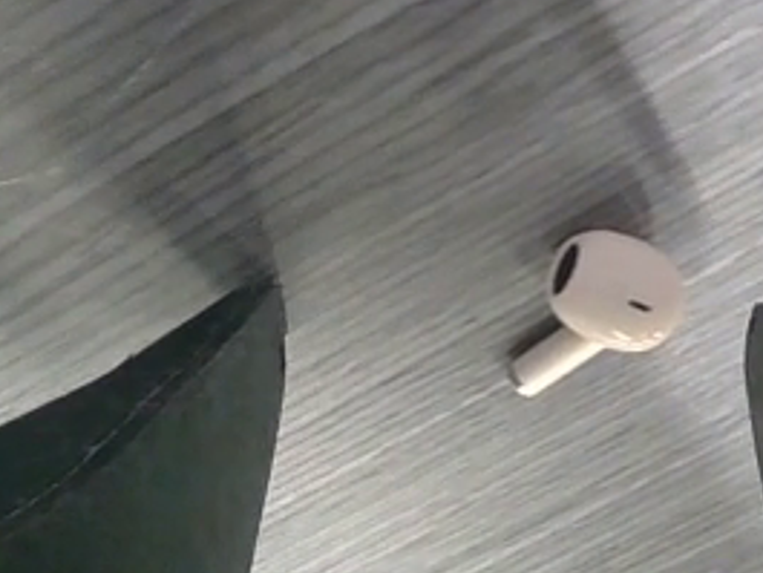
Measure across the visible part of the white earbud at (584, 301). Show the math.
True size ≈ 1.5 cm
Endpoints: (563, 246), (604, 350)
Size in the image = √((604 - 563)² + (350 - 246)²) = 112 px
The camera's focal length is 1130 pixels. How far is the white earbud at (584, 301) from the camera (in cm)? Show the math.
Depth = focal length × true size / size in the image = 1130 × 1.5 / 112 = 15.1 cm
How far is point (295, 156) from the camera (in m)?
0.14
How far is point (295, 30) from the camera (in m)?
0.13
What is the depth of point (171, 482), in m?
0.10
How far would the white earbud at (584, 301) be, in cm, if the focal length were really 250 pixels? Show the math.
Depth = focal length × true size / size in the image = 250 × 1.5 / 112 = 3.3 cm
